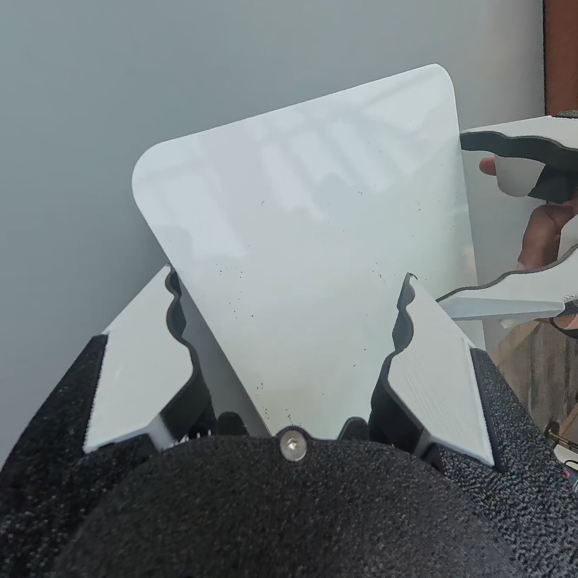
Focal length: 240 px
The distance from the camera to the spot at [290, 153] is 0.14 m.
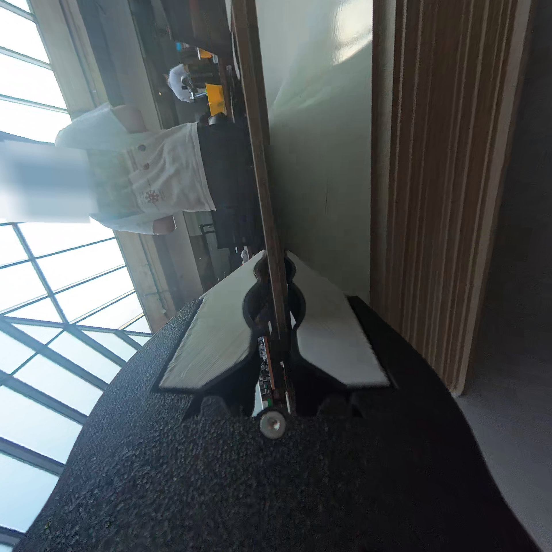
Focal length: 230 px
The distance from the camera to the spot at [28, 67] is 4.87 m.
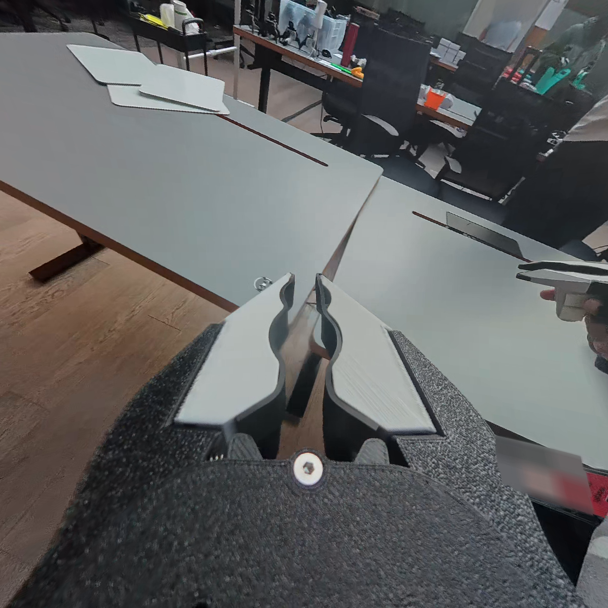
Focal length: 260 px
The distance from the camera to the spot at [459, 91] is 3.12 m.
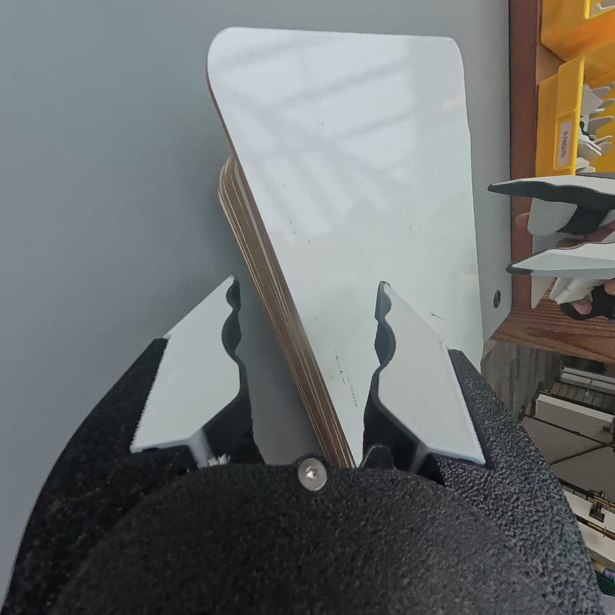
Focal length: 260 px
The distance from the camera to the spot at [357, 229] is 0.17 m.
